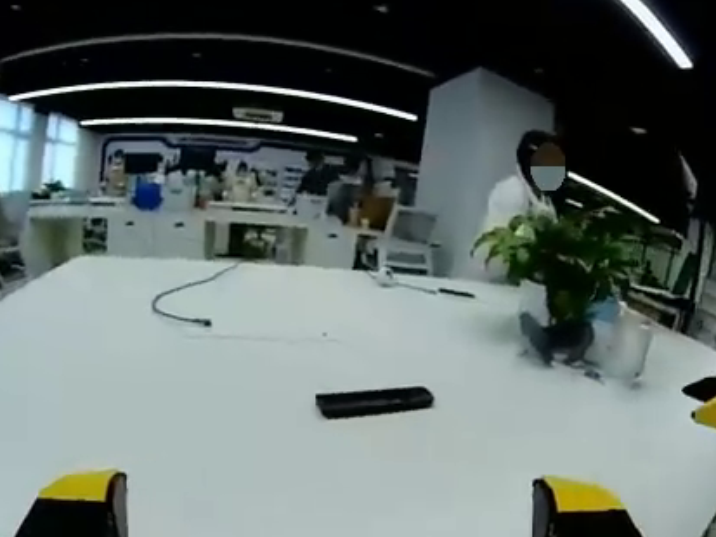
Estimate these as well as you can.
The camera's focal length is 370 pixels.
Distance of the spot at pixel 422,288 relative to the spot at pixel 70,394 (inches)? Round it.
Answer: They're about 38 inches apart.
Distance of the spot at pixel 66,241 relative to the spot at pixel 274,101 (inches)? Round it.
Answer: They're about 127 inches apart.
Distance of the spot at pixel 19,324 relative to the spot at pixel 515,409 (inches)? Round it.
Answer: They're about 31 inches apart.
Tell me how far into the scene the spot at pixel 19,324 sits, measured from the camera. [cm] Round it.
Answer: I'd say 42 centimetres.
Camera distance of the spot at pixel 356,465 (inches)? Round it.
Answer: Around 12 inches.
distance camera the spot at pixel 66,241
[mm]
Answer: The spot at pixel 66,241 sits about 2413 millimetres away.
